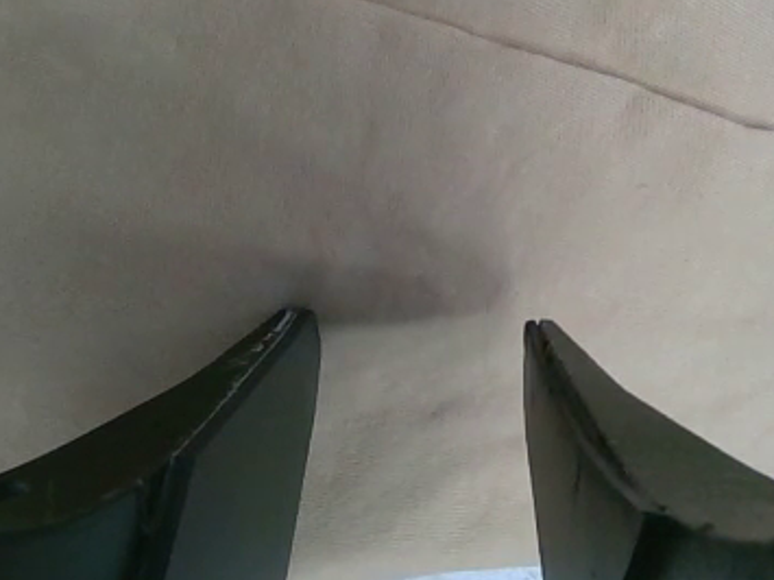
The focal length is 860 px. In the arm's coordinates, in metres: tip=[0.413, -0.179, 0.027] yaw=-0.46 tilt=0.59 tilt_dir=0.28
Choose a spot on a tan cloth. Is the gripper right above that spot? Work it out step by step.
Tan cloth: pixel (698, 35)
Going straight down, the gripper lands at: (400, 315)
Error right in the image ~ 0.060 m
Error up in the image ~ 0.044 m
Image right, in the arm's axes = (cos(yaw), sin(yaw)) = (cos(-0.46), sin(-0.46)) = (0.896, -0.444)
Image up, in the arm's axes = (-sin(yaw), cos(yaw)) = (0.444, 0.896)
Move = error right * image right + error up * image up = 0.060 * (0.896, -0.444) + 0.044 * (0.444, 0.896) = (0.073, 0.013) m
Target = tip + move = (0.413, -0.179) + (0.073, 0.013) = (0.486, -0.166) m
Distance to move = sqrt(0.073**2 + 0.013**2) = 0.074 m
Lined up (within 0.02 m)? 0.074 >= 0.02, so no
